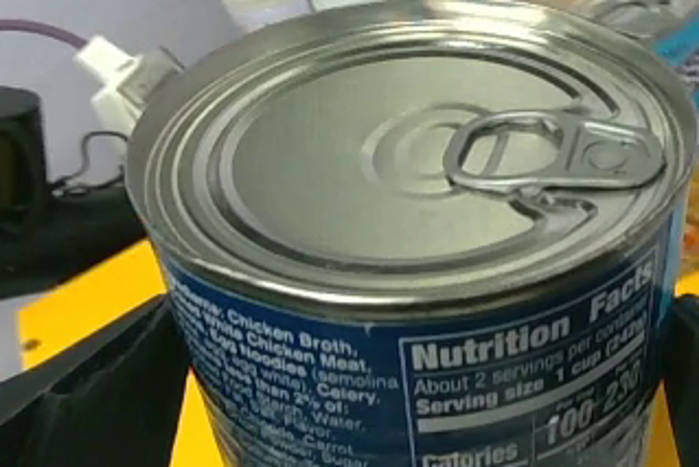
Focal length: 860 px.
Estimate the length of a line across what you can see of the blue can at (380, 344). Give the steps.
Physical size: about 6.8 cm
Opposite edges: (177, 312), (655, 388)
Size in pixels = sqrt((655 - 177)^2 + (388 - 312)^2) = 484 px
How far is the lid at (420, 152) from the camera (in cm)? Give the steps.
Physical size: about 7.8 cm
Opposite edges: (127, 180), (694, 127)
Size in pixels = sqrt((694 - 127)^2 + (180 - 127)^2) = 569 px
Distance = focal length * physical size / size in pixels = 860 * 7.8 / 569 = 11.8 cm
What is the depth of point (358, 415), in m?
0.10
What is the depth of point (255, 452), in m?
0.12
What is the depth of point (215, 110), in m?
0.13
